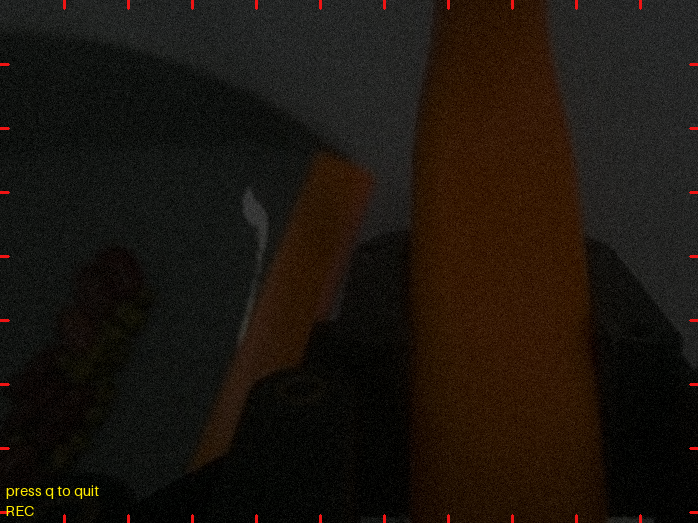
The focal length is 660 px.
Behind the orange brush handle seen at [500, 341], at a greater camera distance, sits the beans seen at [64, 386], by 3.3 inches.
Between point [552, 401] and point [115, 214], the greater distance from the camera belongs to point [115, 214].
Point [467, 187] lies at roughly 3.5 inches from the camera.
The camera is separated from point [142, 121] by 7.6 inches.
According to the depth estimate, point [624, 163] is 6.9 inches from the camera.
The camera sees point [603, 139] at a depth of 7.0 inches.
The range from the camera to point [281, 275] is 6.5 inches.
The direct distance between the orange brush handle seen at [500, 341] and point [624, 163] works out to 4.6 inches.
